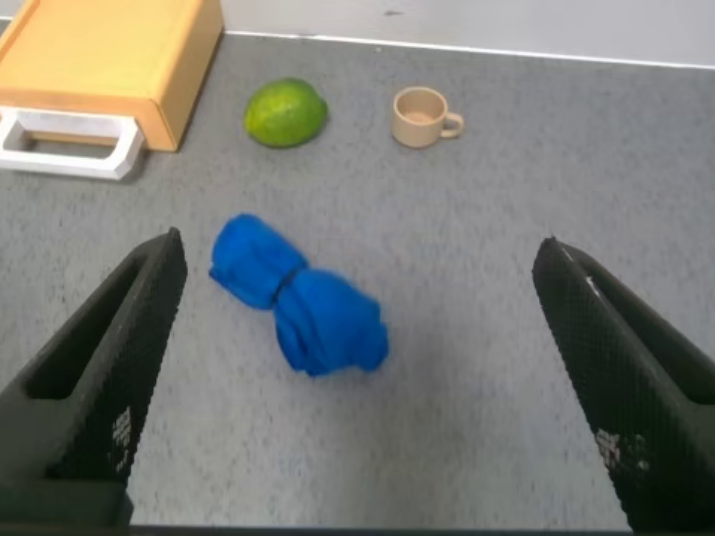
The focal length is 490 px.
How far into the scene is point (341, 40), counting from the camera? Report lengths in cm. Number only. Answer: 60
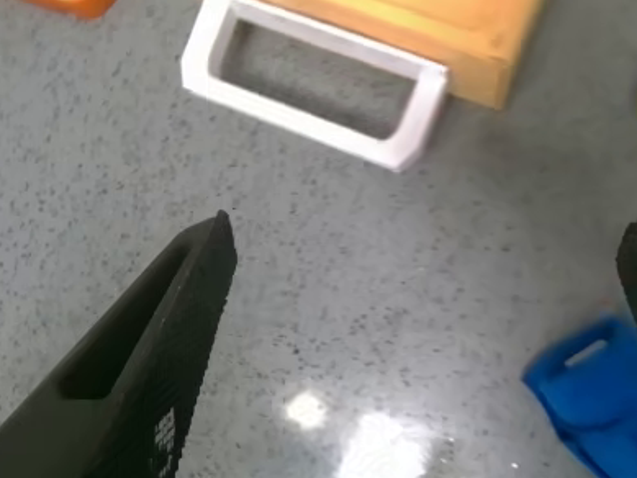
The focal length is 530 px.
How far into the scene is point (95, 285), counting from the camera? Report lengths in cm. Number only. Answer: 37
